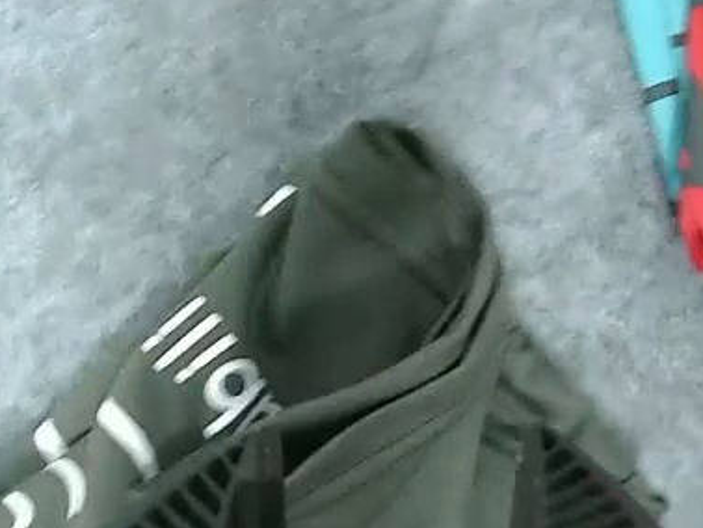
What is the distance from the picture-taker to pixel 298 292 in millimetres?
199

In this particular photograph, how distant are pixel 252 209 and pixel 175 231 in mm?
19

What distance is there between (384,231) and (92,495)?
93 millimetres

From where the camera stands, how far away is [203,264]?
0.651ft

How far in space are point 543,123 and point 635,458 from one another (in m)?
0.086

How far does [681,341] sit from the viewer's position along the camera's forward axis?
0.686 feet

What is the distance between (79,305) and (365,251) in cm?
6.9

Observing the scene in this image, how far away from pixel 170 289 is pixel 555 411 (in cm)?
9.8

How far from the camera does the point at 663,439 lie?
21.2cm

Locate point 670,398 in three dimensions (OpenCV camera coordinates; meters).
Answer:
(0.078, 0.033, 0.211)

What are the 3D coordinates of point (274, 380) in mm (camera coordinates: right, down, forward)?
(-19, 28, 202)

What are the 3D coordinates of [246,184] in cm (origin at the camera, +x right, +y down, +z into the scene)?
(-2.4, -1.8, 19.7)

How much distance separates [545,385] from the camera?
8.17 inches

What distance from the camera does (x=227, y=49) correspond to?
0.193 meters

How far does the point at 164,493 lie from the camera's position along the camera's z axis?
0.361 ft

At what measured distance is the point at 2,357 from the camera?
20.1cm

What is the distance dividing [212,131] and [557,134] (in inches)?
3.13

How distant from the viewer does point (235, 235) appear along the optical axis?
0.651 feet
